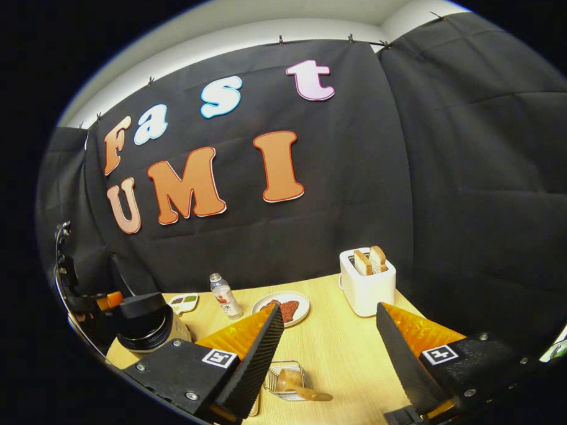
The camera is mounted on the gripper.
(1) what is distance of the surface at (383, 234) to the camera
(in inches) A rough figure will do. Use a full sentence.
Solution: Looking through the camera, the surface at (383, 234) is about 31 inches away.
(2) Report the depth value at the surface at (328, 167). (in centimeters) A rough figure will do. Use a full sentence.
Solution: The camera sees the surface at (328, 167) at a depth of 75 centimeters.
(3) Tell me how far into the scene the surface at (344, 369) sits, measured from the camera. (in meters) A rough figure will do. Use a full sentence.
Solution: The range from the camera to the surface at (344, 369) is 0.28 meters.
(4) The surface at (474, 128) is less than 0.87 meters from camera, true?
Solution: yes
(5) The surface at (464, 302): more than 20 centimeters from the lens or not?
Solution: yes
